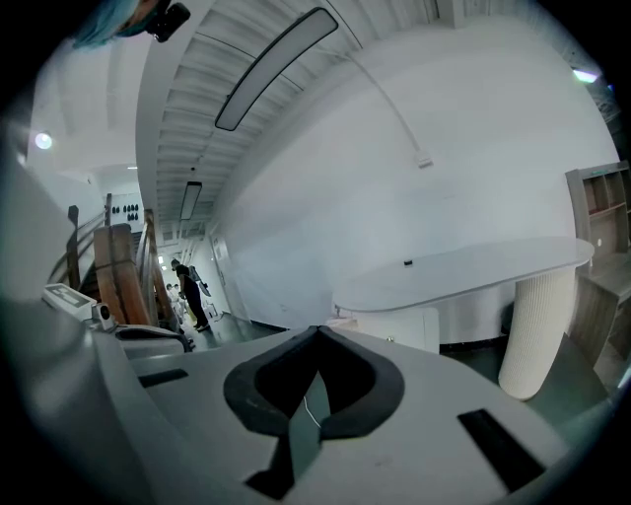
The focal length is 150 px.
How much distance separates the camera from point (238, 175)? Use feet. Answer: It's 6.5 feet away.
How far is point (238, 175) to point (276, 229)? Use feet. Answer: approx 4.2 feet
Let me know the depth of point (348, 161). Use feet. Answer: Roughly 3.2 feet from the viewpoint.
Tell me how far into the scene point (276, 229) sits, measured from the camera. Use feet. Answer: The depth is 5.2 feet.
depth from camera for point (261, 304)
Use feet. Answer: Depth: 6.9 feet.
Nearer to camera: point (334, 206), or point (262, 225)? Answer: Closer: point (334, 206)
